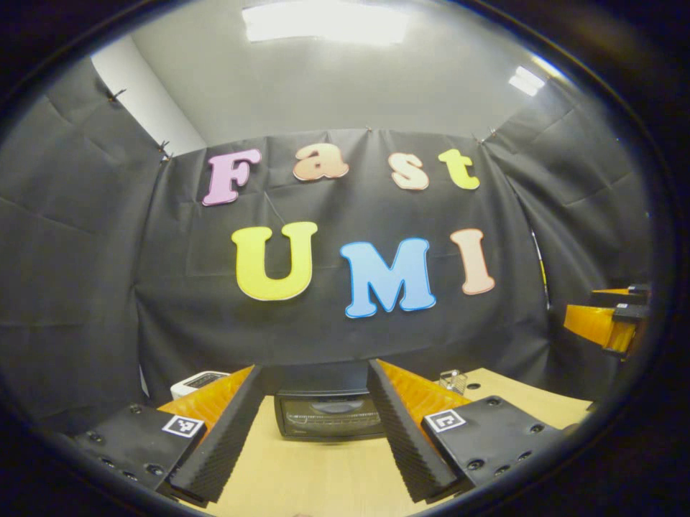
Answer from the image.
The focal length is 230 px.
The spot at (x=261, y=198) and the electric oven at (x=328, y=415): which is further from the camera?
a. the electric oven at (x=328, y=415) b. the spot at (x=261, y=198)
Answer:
b
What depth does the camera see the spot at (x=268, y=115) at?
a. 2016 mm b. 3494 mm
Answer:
a
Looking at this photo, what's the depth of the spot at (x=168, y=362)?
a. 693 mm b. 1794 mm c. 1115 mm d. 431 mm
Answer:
a
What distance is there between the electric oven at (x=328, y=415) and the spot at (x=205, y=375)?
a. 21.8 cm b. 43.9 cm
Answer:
b
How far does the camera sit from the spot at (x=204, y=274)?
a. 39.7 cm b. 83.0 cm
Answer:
b
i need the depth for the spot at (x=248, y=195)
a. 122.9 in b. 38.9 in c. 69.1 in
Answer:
b
